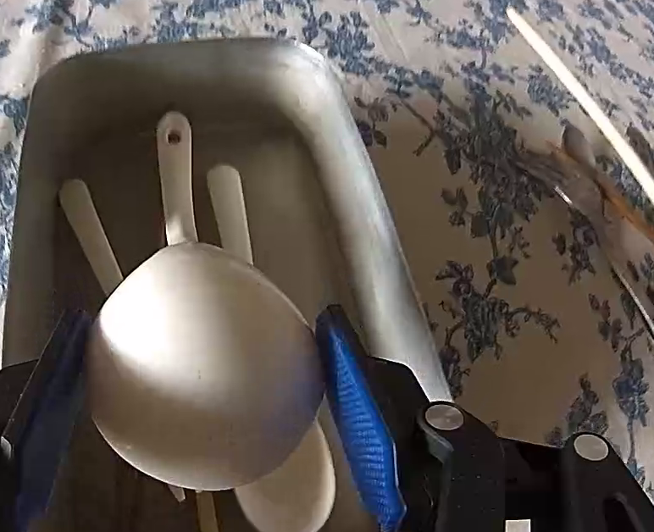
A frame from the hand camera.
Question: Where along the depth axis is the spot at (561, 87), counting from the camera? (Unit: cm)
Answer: Approx. 32.3 cm

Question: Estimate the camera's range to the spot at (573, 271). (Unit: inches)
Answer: Approx. 9.6 in

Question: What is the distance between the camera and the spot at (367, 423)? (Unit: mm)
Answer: Approx. 93 mm

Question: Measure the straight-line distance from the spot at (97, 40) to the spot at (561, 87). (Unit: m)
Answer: Approx. 0.308 m

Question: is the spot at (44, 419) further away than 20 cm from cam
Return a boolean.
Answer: False

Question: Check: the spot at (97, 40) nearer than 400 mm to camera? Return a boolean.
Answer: True

